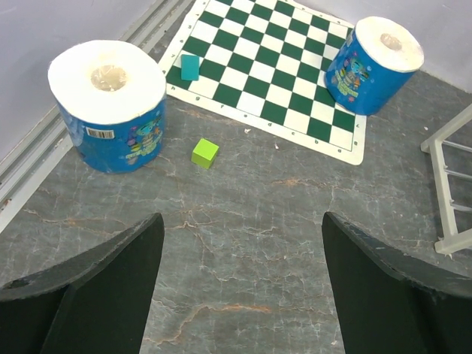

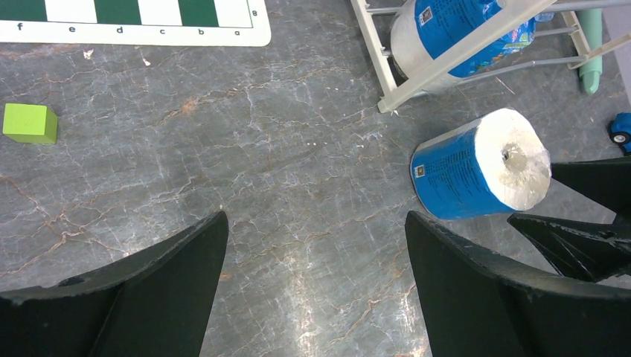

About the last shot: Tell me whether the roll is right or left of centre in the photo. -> right
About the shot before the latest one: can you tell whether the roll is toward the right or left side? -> left
